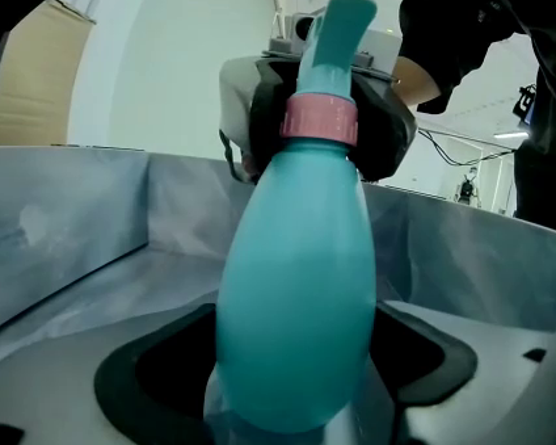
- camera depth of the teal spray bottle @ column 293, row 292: 5.8 cm
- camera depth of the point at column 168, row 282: 20.4 cm
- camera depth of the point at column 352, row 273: 6.0 cm
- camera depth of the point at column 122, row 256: 22.7 cm
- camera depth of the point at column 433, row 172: 323.6 cm
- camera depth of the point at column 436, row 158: 313.3 cm
